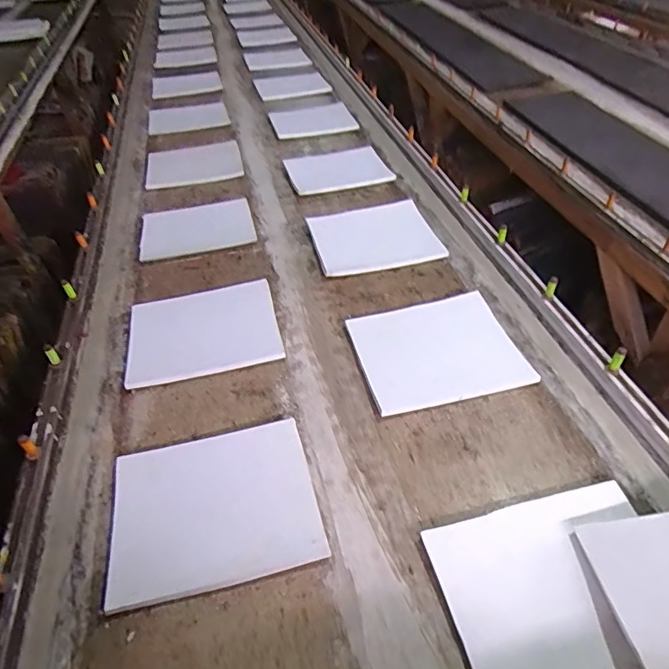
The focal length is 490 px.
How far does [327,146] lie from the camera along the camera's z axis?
1.39 metres

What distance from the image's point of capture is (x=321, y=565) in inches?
23.87

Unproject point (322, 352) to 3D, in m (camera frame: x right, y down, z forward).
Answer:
(-0.020, 0.031, 0.866)

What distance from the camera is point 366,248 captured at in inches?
41.33

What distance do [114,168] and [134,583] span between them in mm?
1056

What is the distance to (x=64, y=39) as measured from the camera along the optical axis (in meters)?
1.80

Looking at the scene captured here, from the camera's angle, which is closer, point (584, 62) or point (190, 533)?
point (190, 533)

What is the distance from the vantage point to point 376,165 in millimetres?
1283

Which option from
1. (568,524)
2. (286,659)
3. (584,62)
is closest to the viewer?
(286,659)

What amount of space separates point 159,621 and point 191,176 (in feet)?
3.35

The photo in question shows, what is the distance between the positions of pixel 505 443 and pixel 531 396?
0.10m

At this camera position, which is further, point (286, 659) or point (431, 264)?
point (431, 264)

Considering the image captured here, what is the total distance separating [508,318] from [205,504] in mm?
602

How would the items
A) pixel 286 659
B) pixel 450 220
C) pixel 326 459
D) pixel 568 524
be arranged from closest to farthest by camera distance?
pixel 286 659 < pixel 568 524 < pixel 326 459 < pixel 450 220

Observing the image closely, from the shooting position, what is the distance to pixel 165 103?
1.54 m

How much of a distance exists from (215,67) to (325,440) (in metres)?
1.56

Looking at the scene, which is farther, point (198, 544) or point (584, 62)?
point (584, 62)

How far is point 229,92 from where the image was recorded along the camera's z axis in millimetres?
1624

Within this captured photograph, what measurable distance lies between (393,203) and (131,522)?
87.9 cm

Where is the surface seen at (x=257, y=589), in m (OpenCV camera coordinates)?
(-0.092, 0.306, 0.589)

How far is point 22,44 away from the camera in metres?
1.75

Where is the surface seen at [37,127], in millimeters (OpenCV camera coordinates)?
(-1189, -830, 1972)

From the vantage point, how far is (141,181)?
49.09 inches
